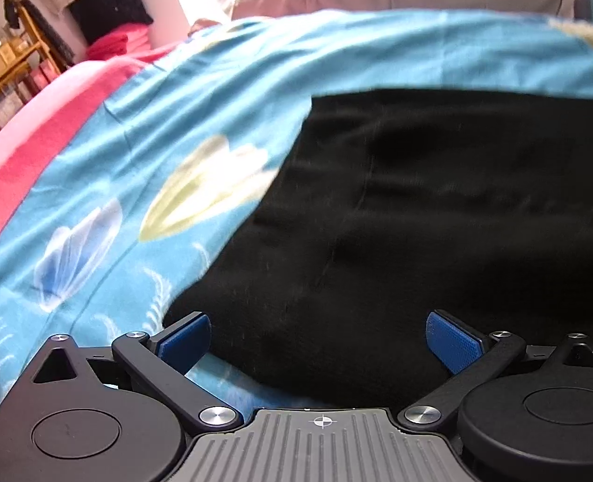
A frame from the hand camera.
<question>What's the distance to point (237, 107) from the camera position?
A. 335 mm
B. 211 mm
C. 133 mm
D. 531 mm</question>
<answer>A</answer>
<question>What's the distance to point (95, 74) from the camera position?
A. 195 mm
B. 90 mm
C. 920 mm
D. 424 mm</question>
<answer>D</answer>
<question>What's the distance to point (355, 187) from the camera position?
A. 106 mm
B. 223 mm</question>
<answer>B</answer>
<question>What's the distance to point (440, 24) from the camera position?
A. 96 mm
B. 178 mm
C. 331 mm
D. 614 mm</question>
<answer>C</answer>
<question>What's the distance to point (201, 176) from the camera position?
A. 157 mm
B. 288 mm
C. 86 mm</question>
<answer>B</answer>
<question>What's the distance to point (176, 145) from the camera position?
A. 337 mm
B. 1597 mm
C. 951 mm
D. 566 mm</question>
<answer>A</answer>
